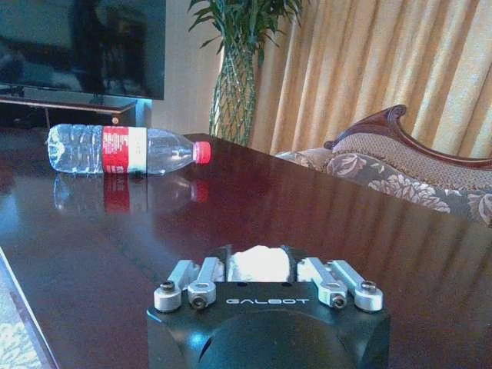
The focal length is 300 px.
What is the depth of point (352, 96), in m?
2.138
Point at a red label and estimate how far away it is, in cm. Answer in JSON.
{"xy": [115, 136], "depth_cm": 39.2}
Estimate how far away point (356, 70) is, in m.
2.077
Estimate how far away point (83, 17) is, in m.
1.873
